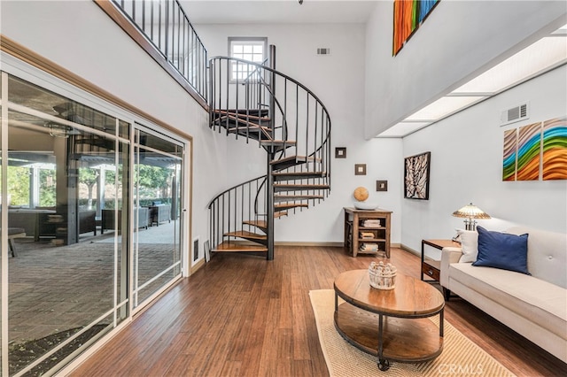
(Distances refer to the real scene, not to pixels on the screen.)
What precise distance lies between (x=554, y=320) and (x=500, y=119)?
2.22 m

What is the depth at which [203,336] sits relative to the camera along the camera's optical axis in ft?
6.99

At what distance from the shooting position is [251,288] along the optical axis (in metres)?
3.14

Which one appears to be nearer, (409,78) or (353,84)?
(409,78)

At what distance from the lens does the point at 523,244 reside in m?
2.34

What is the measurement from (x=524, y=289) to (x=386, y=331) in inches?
46.8

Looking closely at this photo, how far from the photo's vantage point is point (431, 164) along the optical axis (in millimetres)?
4211

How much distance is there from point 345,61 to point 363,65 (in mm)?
404

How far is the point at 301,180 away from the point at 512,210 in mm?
3356

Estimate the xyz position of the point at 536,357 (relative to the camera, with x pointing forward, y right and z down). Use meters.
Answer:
(1.89, 1.99, 1.33)

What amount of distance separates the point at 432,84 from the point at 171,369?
148 inches

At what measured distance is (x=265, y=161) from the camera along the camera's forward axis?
17.4 ft

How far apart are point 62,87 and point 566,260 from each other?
414cm

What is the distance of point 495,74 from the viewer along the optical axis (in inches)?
93.3

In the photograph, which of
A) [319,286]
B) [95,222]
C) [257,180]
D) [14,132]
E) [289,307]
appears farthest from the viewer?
[257,180]

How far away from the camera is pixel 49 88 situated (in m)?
1.54

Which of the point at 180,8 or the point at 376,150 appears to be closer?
the point at 180,8

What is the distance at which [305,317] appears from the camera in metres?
2.44

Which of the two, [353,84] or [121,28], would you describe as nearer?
[121,28]

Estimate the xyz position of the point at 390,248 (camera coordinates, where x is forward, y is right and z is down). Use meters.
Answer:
(4.88, 2.17, 1.21)

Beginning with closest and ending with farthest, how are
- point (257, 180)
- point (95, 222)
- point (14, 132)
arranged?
1. point (14, 132)
2. point (95, 222)
3. point (257, 180)

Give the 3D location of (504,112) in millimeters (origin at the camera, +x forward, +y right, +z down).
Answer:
(2773, 2549, -873)

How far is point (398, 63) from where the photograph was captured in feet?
12.2
